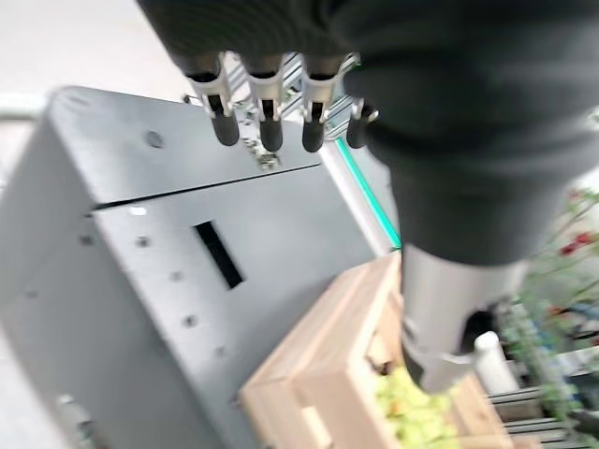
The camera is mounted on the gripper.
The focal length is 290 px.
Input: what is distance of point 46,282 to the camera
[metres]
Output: 0.362
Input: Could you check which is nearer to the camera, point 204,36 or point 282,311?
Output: point 204,36
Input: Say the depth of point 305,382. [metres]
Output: 0.264
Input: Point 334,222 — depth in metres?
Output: 0.761
